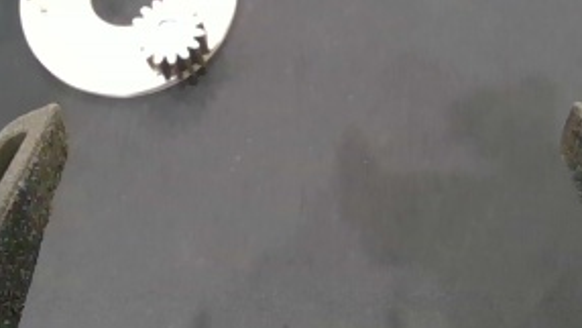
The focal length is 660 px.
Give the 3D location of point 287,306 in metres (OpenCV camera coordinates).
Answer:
(-0.002, 0.078, 0.362)

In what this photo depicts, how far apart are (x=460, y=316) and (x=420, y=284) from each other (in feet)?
0.09

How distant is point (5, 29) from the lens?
0.41 m

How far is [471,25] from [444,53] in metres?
0.03

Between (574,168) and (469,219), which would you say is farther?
(469,219)

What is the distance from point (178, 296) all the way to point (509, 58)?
23.7 cm

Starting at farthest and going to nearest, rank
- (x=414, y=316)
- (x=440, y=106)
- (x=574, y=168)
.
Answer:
(x=440, y=106) > (x=414, y=316) > (x=574, y=168)

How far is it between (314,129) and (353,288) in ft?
0.31

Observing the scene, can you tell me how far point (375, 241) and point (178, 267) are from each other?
0.11 meters

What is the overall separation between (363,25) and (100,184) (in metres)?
0.18

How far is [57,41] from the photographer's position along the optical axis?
401 mm

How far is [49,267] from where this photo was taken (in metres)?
0.37

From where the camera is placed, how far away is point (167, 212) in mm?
379

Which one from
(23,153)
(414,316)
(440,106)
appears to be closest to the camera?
(23,153)

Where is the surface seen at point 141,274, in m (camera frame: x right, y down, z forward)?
(-0.085, 0.062, 0.370)

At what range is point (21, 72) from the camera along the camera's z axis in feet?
1.33

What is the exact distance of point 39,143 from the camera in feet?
0.35

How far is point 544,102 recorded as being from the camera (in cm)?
38.8

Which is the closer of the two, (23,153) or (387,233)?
(23,153)

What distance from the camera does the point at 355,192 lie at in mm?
378

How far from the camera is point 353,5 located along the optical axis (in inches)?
16.11

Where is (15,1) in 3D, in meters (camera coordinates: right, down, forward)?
(-0.181, -0.107, 0.420)

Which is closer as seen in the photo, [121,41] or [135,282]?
[135,282]
